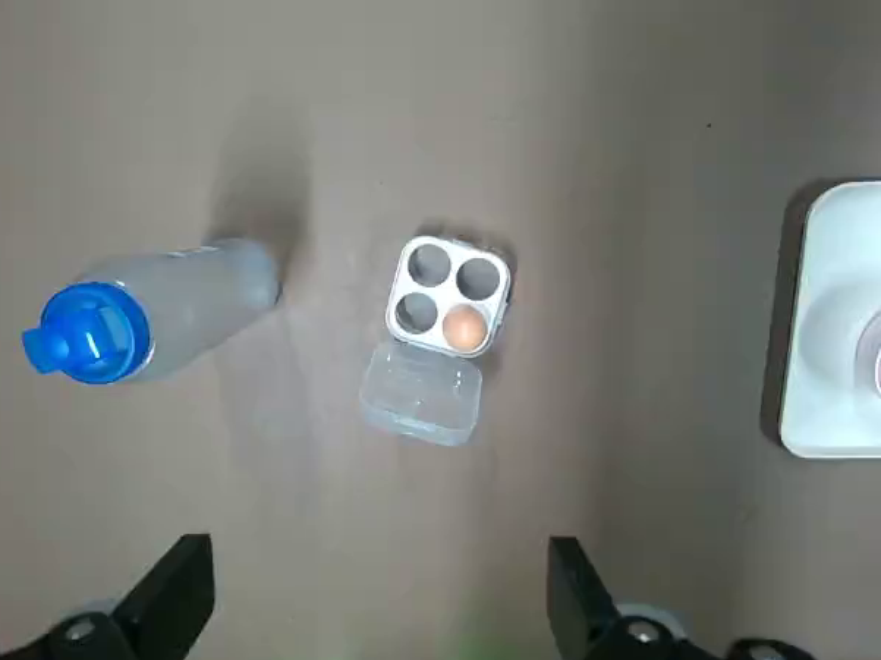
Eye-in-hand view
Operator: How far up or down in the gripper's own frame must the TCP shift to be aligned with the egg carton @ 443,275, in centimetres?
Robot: up by 8.2 cm
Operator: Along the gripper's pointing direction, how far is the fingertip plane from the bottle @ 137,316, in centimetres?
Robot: 19.7 cm
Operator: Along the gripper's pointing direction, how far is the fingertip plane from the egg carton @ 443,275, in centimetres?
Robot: 39.6 cm
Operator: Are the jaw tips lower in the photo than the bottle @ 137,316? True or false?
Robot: true
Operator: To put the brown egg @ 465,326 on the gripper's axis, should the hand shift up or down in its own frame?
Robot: up
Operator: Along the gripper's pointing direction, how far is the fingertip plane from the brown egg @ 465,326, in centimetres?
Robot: 36.9 cm
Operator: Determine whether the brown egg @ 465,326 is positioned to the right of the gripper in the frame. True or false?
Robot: true
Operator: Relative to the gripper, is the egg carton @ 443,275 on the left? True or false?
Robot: false
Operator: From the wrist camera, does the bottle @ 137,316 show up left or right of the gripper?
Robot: left
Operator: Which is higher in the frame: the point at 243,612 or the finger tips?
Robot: the finger tips
